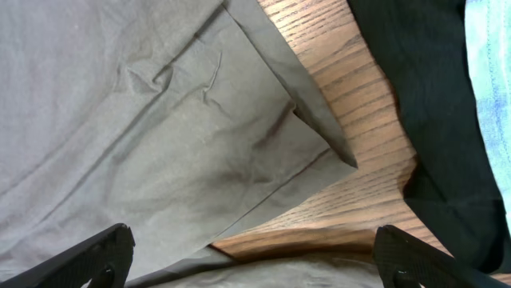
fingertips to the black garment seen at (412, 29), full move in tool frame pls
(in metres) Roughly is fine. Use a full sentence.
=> The move that takes the tool tip to the black garment seen at (412, 29), in its own frame, is 0.09 m to the right, 0.07 m up and 0.10 m forward.
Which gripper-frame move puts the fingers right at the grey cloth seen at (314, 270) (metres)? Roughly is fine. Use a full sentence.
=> The arm brings its fingertips to the grey cloth seen at (314, 270) by translating the gripper 0.05 m to the right, 0.11 m down and 0.08 m forward.
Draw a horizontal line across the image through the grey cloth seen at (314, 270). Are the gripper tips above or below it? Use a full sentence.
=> The gripper tips appear above the grey cloth seen at (314, 270) in the image.
